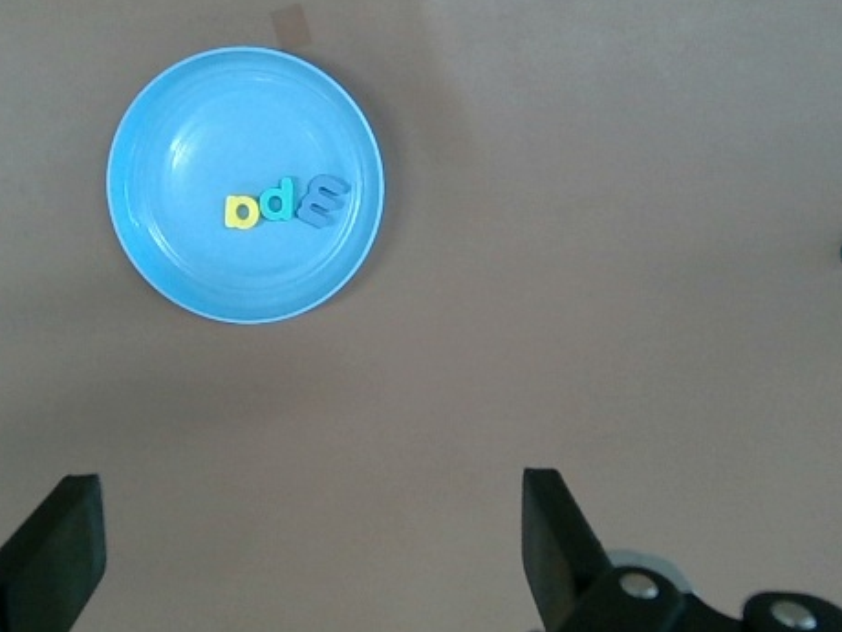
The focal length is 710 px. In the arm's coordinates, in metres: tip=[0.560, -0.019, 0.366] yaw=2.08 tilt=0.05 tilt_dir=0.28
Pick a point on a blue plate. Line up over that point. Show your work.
Blue plate: at (227, 98)
Going straight down, the gripper lands at: (352, 234)
Offset right in the picture ~ -0.089 m
Offset up in the picture ~ 0.100 m
Picture right, in the arm's axes = (cos(yaw), sin(yaw)) = (cos(2.08), sin(2.08)) = (-0.487, 0.873)
Picture up, in the arm's axes = (-sin(yaw), cos(yaw)) = (-0.873, -0.487)
Move = offset right * picture right + offset up * picture up = -0.089 * (-0.487, 0.873) + 0.100 * (-0.873, -0.487) = (-0.044, -0.126) m
New position = tip + move = (0.560, -0.019) + (-0.044, -0.126) = (0.516, -0.145) m
Distance to move = sqrt((-0.044)**2 + (-0.126)**2) = 0.133 m
Already lined up (within 0.02 m)? 0.133 >= 0.02, so no
